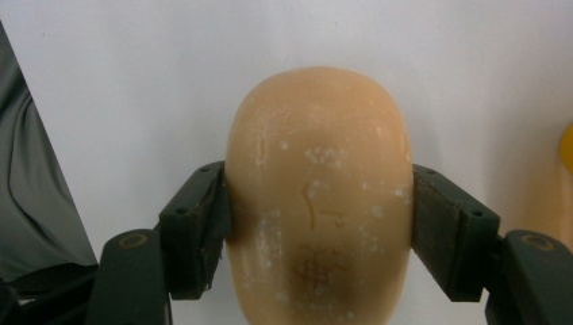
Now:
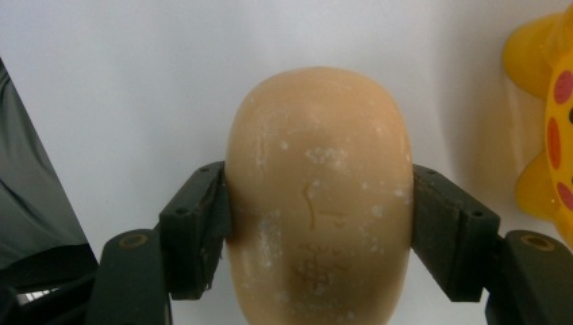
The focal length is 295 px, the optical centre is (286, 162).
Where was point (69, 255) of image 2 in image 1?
[78, 273]
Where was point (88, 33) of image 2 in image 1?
[116, 78]
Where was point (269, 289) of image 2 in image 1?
moved
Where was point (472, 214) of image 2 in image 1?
on the gripper
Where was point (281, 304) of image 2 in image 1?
moved
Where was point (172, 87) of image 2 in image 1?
[201, 139]
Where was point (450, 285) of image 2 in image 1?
on the gripper
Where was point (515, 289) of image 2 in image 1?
on the gripper
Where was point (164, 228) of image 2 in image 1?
on the gripper
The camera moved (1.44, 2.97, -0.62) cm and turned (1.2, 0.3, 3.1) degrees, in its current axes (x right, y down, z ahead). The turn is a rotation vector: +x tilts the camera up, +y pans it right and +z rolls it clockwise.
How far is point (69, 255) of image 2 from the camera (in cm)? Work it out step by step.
Same point in image 1: (78, 273)
Lens distortion: small
With the camera's turn undone = (78, 273) rotated by (-1.2, -0.3, -3.1) degrees = (80, 292)
Parallax in y = 292 - 255 = 37 px
Pixels from centre = 292 - 162 = 130 px
Depth = (focal length × move down - pixels from centre × move ahead) / parallax = (295 × 2.97 - 130 × (-0.62)) / 37 = (876.15 - (-80.6)) / 37 = 956.75 / 37 = 25.9 cm
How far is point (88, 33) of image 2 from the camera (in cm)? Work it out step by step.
Same point in image 1: (116, 78)
Lens distortion: small
With the camera's turn undone = (116, 78) rotated by (-1.2, -0.3, -3.1) degrees = (111, 94)
Parallax in y = 94 - 33 = 61 px
Pixels from centre = 94 - 162 = -68 px
Depth = (focal length × move down - pixels from centre × move ahead) / parallax = (295 × 2.97 - (-68) × (-0.62)) / 61 = (876.15 - 42.16) / 61 = 833.99 / 61 = 13.7 cm
